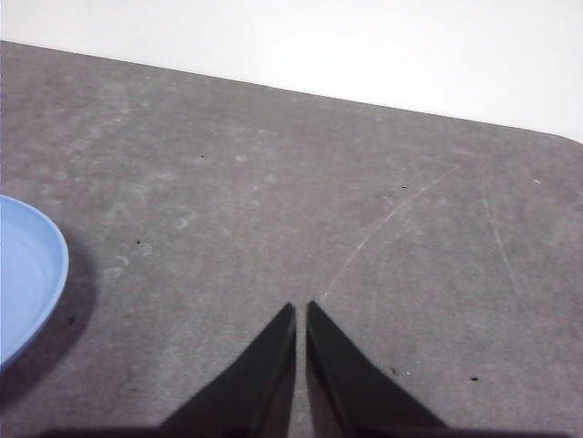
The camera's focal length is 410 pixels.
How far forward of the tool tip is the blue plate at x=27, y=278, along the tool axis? 12cm
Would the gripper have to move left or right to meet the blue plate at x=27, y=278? left
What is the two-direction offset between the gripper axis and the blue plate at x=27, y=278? left 17cm; down 6cm
